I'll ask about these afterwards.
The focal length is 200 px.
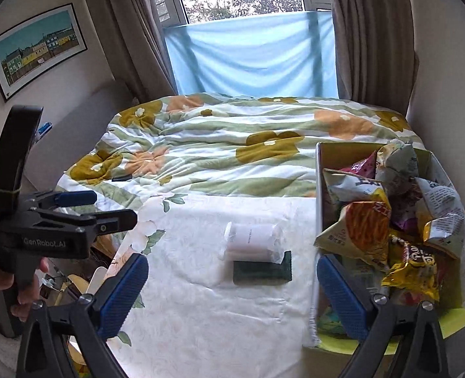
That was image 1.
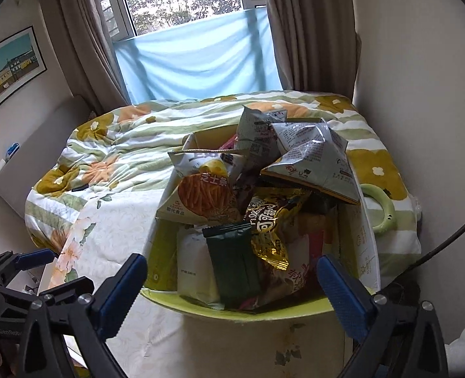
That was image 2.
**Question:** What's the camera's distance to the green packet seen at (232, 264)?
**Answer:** 21.2 cm.

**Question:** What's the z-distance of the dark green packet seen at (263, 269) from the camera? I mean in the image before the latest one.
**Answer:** 30.6 cm.

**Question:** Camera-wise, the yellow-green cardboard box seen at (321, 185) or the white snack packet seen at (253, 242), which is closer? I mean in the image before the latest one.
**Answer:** The yellow-green cardboard box.

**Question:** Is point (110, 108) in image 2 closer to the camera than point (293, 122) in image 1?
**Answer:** Nope.

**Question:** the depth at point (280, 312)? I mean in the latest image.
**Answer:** 17.1 cm.

